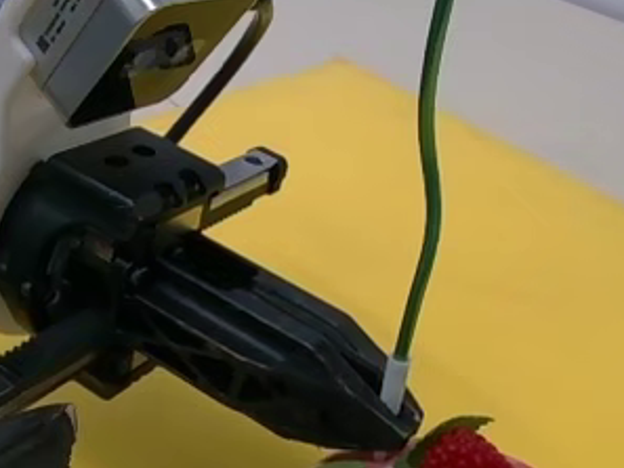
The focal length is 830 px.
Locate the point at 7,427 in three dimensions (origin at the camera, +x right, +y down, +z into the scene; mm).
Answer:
(-32, 20, 84)

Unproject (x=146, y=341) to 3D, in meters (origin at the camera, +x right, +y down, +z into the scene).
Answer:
(-0.039, 0.026, 0.193)

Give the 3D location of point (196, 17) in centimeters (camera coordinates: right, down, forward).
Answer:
(-2.4, -4.5, 17.8)

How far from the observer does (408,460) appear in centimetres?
17.1

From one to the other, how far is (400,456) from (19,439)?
0.357 feet

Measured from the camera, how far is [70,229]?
0.623 feet

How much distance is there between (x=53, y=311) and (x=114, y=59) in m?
0.07

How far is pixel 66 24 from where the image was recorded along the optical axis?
172mm

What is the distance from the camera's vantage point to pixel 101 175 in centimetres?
19.1

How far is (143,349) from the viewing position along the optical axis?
0.641 feet

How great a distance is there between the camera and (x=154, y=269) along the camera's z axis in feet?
0.64

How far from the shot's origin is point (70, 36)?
0.17 m

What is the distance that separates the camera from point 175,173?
200 mm

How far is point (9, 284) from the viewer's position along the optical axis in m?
0.20

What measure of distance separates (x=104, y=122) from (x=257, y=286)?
0.06m

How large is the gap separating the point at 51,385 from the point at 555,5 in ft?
2.03
